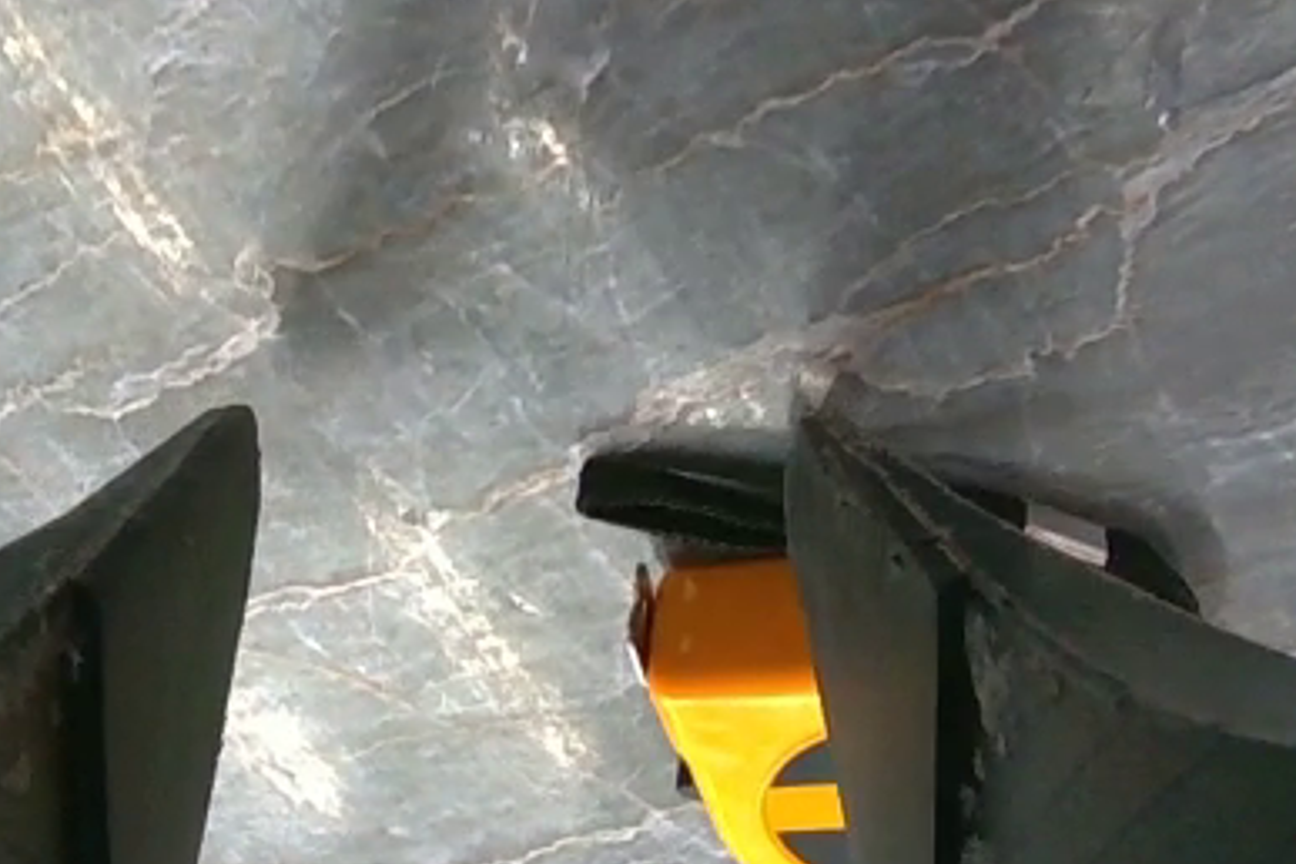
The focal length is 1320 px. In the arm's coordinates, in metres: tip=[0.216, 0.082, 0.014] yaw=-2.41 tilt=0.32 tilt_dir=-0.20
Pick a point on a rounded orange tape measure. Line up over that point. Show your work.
Rounded orange tape measure: pixel (738, 731)
Spot straight below the gripper: (530, 395)
Offset right in the picture ≈ 0.029 m
Offset up in the picture ≈ -0.032 m
Picture right, in the arm's axes = (cos(yaw), sin(yaw)) = (cos(-2.41), sin(-2.41)) = (-0.744, -0.668)
Picture up, in the arm's axes = (-sin(yaw), cos(yaw)) = (0.668, -0.744)
Move = offset right × picture right + offset up × picture up = 0.029 × (-0.744, -0.668) + (-0.032) × (0.668, -0.744) = (-0.043, 0.004) m
Target = tip + move = (0.216, 0.082) + (-0.043, 0.004) = (0.173, 0.086) m
Distance to move = √((-0.043)² + 0.004²) = 0.043 m
Lined up before moving (within 0.02 m)? 0.043 ≥ 0.02, so no
